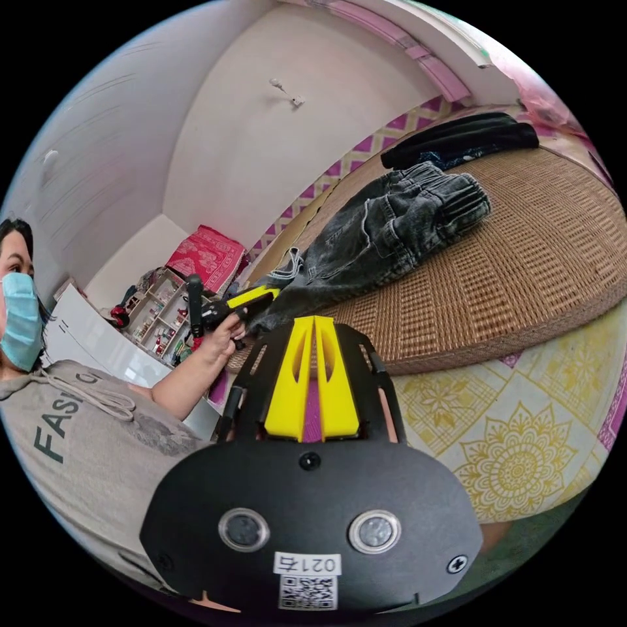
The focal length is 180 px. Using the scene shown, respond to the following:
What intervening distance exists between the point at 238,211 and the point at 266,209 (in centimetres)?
61.0

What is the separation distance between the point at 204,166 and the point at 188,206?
1.115 meters

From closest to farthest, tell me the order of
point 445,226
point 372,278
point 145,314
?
point 445,226
point 372,278
point 145,314

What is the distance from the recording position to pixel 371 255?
327 millimetres

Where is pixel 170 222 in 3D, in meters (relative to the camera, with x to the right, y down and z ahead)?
(-3.531, -2.375, 3.404)

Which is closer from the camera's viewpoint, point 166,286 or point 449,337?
point 449,337

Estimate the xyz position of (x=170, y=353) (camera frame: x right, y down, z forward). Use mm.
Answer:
(-2813, 693, 2986)

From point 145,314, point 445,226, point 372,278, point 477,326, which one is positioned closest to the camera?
point 477,326

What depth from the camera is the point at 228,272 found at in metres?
3.507

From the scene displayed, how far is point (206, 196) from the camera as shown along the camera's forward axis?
2843mm

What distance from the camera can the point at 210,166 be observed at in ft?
7.563

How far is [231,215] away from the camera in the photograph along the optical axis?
313.8cm

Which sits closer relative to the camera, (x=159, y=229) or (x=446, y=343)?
(x=446, y=343)

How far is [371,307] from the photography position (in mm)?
334

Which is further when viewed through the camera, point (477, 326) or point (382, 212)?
point (382, 212)

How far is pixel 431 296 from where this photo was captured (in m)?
0.244

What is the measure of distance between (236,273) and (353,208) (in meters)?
3.617

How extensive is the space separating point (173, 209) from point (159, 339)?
3033 mm

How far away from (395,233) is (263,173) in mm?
3135

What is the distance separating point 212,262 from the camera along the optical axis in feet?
11.066

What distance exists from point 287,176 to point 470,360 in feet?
10.404

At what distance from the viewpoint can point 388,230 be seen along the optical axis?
28.8 cm

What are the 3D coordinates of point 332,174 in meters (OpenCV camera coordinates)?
(0.289, -2.058, 2.162)
